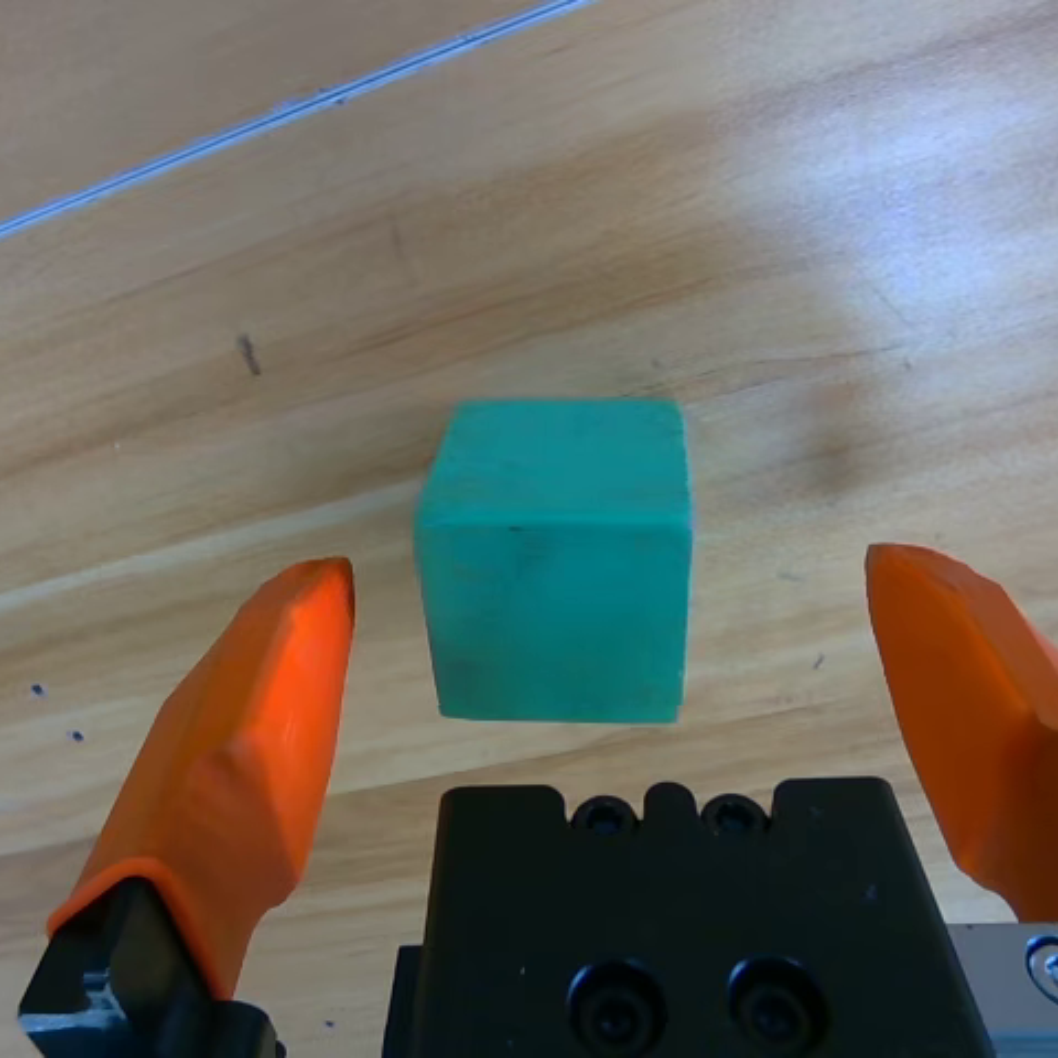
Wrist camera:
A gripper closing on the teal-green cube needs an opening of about 4.0 centimeters.
